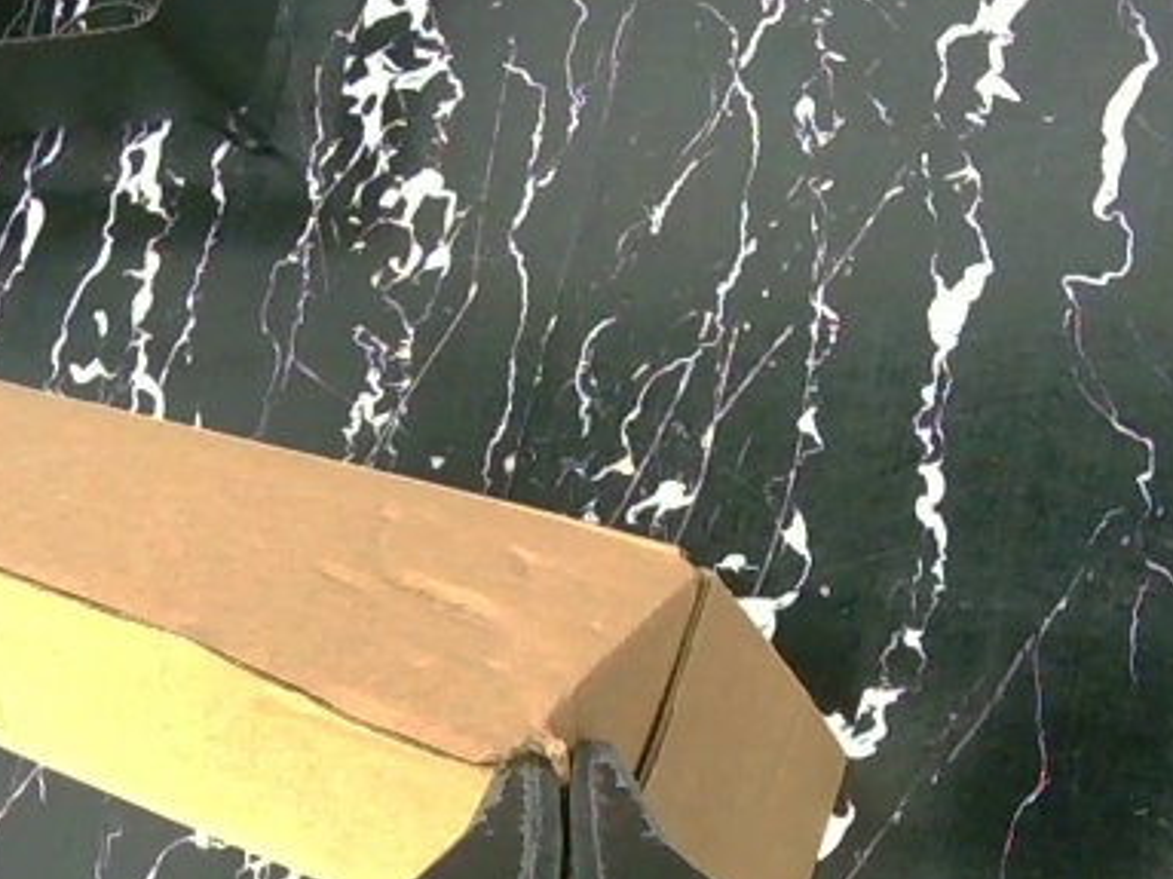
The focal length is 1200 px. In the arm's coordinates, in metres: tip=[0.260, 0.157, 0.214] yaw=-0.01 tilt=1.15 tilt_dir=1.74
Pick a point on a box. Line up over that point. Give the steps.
Box: pixel (292, 650)
Going straight down, the gripper lands at: (841, 844)
Offset right in the picture ≈ -0.034 m
Offset up in the picture ≈ 0.017 m
Picture right, in the arm's axes = (cos(yaw), sin(yaw)) = (cos(-0.01), sin(-0.01)) = (1.000, -0.010)
Picture up, in the arm's axes = (-sin(yaw), cos(yaw)) = (0.010, 1.000)
Move = offset right * picture right + offset up * picture up = -0.034 * (1.000, -0.010) + 0.017 * (0.010, 1.000) = (-0.034, 0.017) m
New position = tip + move = (0.260, 0.157) + (-0.034, 0.017) = (0.226, 0.174) m
Length of the move = sqrt((-0.034)^2 + 0.017^2) = 0.038 m
Lined up to begin with (within 0.02 m)? 0.038 >= 0.02, so no
